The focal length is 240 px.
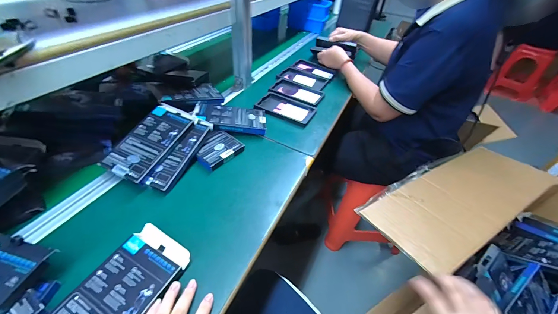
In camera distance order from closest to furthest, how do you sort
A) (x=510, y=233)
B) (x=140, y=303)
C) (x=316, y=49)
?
(x=140, y=303), (x=510, y=233), (x=316, y=49)

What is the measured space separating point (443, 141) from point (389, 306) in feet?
1.589

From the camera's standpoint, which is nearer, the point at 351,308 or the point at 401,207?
the point at 401,207

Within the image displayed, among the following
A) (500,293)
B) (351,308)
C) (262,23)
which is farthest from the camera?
(262,23)

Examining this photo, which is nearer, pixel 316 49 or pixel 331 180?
pixel 316 49

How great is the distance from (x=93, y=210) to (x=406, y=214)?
592 mm

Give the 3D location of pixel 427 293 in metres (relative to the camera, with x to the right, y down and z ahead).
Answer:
(0.217, 0.199, 0.356)

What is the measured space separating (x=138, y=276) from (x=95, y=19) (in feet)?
1.844

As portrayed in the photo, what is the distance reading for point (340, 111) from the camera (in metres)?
0.694

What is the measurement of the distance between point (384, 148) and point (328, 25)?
0.951 m

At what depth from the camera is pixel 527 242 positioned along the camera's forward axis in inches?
22.48

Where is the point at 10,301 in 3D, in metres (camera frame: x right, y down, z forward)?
(-0.308, 0.166, 0.280)

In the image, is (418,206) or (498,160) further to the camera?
(498,160)

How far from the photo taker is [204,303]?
323 mm

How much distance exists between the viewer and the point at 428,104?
0.692m

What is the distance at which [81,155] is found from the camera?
48.7 centimetres

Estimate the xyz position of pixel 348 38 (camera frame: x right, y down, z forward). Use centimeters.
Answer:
(26.0, -44.4, 91.8)

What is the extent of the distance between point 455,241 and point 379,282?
0.741 m

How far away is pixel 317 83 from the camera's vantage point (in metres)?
0.816

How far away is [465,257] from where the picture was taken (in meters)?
0.421

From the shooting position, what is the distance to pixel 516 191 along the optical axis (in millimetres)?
541

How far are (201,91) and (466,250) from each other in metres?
0.677

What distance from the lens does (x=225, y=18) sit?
63.2 centimetres
